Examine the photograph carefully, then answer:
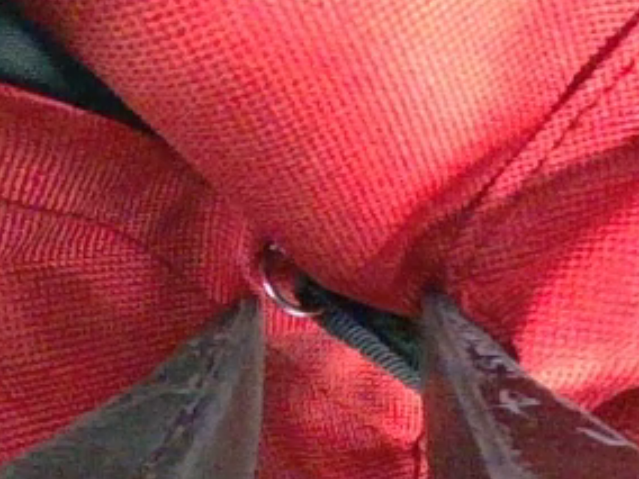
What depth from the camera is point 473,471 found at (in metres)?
0.08

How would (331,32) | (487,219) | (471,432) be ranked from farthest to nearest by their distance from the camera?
(487,219) → (331,32) → (471,432)

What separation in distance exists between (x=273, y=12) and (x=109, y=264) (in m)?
0.05

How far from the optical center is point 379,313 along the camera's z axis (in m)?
0.15

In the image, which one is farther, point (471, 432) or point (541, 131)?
point (541, 131)

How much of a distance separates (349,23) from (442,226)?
36 mm

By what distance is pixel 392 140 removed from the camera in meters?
0.12

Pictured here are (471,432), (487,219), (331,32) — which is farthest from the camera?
(487,219)

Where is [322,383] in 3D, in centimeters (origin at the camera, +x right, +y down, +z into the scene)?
(0.1, 2.3, 15.4)

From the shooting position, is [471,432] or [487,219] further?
[487,219]

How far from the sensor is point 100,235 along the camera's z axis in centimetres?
14.1

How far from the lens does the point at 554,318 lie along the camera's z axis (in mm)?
138

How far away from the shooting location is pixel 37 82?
12.9cm

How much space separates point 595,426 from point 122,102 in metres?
0.07

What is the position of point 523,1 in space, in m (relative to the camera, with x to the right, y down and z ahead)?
(0.025, -0.030, 0.118)

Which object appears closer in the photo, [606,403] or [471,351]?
[471,351]

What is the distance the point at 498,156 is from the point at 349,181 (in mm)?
22

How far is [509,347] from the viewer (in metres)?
0.14

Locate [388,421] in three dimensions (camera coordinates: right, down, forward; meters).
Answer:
(0.011, 0.029, 0.158)

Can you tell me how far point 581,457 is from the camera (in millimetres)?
84

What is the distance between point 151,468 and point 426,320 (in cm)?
5.9

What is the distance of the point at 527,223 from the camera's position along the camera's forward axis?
0.14m
